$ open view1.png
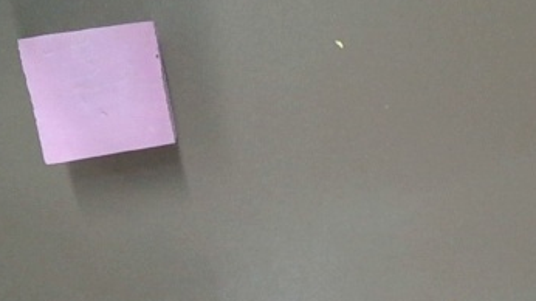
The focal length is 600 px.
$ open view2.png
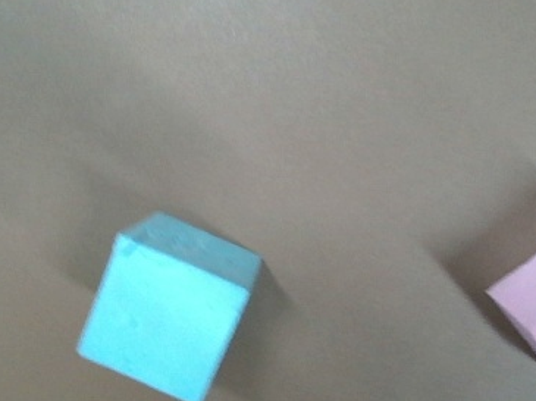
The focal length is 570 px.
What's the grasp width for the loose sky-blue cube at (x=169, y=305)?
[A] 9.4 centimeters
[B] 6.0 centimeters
B
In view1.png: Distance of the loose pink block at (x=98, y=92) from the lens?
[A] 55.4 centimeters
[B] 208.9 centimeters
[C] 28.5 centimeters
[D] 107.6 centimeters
C
